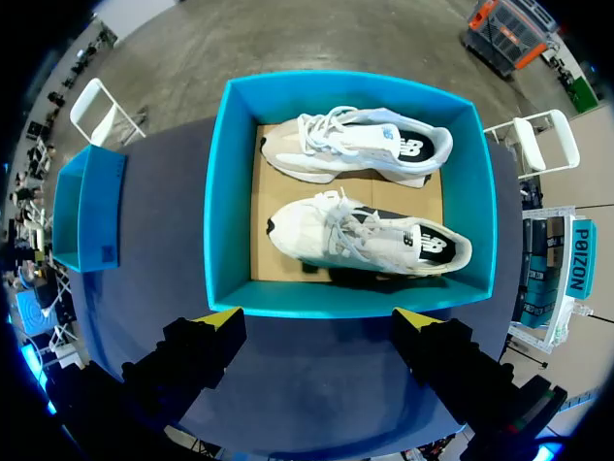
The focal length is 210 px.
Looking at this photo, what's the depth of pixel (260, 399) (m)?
0.339
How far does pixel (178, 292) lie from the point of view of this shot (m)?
0.355
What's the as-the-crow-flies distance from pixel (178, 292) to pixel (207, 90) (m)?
1.469
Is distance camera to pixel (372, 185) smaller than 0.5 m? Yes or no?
yes
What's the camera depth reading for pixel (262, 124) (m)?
0.344
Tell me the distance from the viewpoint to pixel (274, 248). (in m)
0.341
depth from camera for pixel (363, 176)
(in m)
0.335
